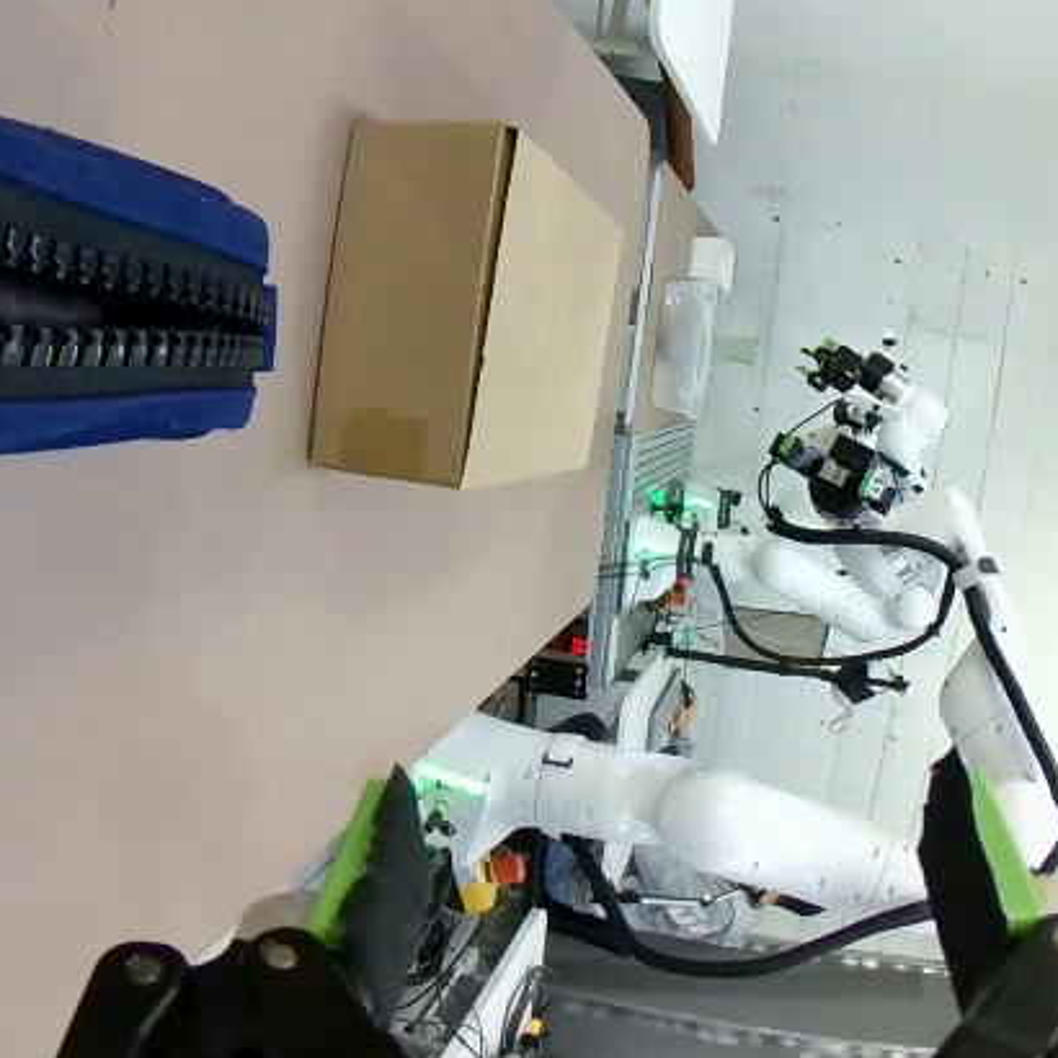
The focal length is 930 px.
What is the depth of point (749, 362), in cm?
348.3
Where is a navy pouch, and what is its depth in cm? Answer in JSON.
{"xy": [9, 285], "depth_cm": 15.9}
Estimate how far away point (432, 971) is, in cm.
106.5
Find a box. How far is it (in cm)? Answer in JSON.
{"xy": [473, 256], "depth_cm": 42.8}
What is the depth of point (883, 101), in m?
3.132
